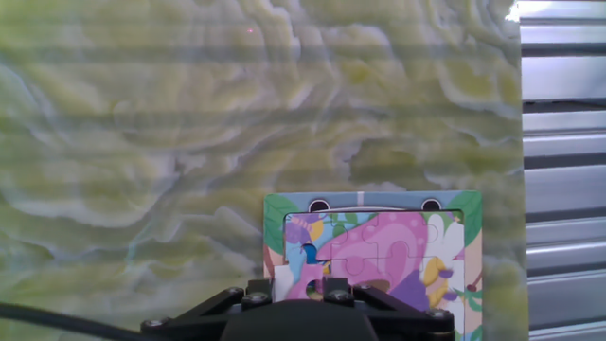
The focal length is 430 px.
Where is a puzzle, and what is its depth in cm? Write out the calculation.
Position in the image: (404, 249)
Opposite edges: (264, 264), (480, 264)
Size in pixels = 480 - 264 = 216 px
Real size ≈ 14.6 cm
Distance = focal length * real size / size in pixels = 430 * 14.6 / 216 = 29.1 cm
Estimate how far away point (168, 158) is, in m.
0.264
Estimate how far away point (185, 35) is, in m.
0.266
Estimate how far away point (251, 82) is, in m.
0.272
